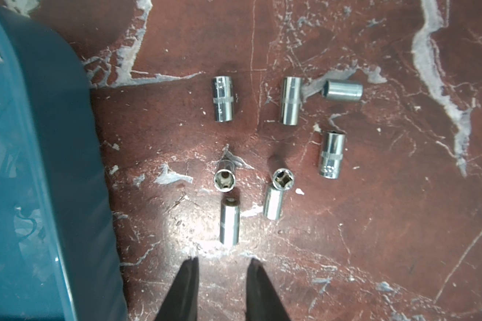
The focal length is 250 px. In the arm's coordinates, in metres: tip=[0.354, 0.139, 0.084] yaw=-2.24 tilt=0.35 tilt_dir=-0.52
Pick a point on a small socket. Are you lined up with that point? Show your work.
Small socket: at (224, 178)
Spot straight below the gripper: (227, 204)
Error right in the picture ≈ -0.001 m
Error up in the picture ≈ 0.017 m
Picture right, in the arm's axes = (cos(yaw), sin(yaw)) = (cos(-2.24), sin(-2.24)) = (-0.620, -0.784)
Picture up, in the arm's axes = (-sin(yaw), cos(yaw)) = (0.784, -0.620)
Move = error right * picture right + error up * picture up = -0.001 * (-0.620, -0.784) + 0.017 * (0.784, -0.620) = (0.014, -0.010) m
New position = tip + move = (0.354, 0.139) + (0.014, -0.010) = (0.368, 0.129) m
Distance to move = sqrt(0.014^2 + (-0.010)^2) = 0.017 m
Lined up (within 0.02 m)? 0.017 < 0.02, so yes
